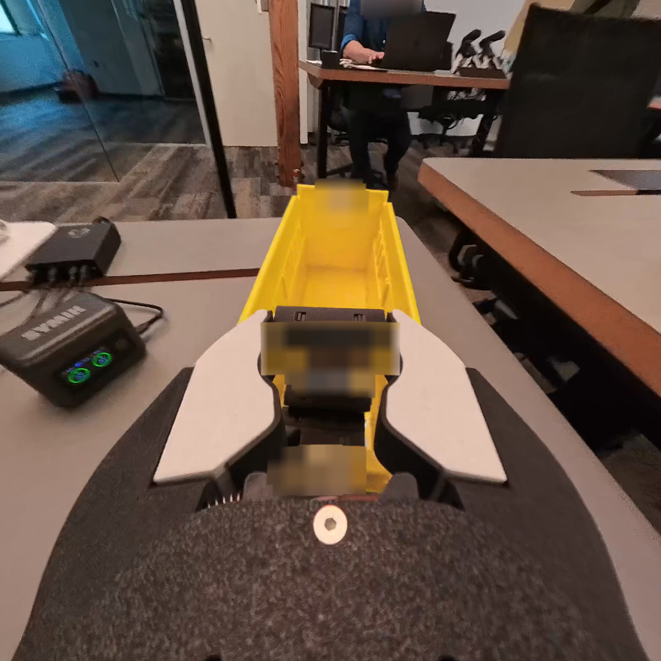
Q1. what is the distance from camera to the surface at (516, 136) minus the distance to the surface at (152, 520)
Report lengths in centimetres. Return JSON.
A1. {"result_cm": 71.3}

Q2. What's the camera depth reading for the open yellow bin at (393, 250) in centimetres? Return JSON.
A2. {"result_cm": 24.1}

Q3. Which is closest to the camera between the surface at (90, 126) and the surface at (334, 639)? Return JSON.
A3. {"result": "surface at (334, 639)"}

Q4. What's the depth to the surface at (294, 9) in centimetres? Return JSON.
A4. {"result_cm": 174.5}

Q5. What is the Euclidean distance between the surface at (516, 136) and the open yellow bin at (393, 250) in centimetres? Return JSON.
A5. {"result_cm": 83.8}

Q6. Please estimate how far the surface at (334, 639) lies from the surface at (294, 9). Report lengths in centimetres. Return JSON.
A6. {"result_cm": 268.8}

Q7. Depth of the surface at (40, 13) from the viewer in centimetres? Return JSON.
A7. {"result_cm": 329.0}

